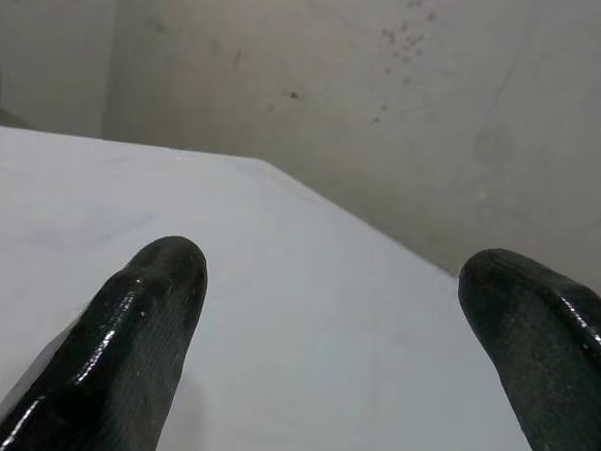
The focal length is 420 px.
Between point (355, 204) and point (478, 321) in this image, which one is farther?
point (355, 204)

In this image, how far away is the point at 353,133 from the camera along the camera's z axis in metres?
0.862

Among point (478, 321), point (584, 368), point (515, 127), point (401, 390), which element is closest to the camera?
point (584, 368)

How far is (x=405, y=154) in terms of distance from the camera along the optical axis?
82.0 cm

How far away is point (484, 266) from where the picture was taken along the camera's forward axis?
0.304ft

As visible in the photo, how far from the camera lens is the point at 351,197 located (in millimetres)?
867

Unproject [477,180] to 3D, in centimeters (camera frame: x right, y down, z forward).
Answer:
(33.7, -8.5, 79.3)

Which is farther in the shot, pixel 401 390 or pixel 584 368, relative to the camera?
pixel 401 390

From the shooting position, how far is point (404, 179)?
822 millimetres

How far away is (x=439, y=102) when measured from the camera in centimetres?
80.1

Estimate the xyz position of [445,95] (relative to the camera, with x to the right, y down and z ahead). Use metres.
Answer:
(0.278, -0.249, 0.799)

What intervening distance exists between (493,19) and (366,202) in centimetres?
42.6

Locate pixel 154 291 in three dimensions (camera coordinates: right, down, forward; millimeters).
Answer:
(-25, 11, 73)

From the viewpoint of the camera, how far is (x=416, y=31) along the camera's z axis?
80.4 centimetres

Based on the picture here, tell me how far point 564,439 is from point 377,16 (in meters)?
0.899

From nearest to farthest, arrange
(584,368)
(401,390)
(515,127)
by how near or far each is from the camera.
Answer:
(584,368) → (401,390) → (515,127)

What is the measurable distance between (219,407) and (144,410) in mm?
183

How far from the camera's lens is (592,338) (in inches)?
2.51

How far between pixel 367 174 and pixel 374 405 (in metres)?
0.615

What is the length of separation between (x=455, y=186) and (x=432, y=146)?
0.288ft

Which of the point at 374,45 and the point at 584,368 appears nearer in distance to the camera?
the point at 584,368

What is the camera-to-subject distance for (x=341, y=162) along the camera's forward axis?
0.879m

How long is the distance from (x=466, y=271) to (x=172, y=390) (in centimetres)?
7.1
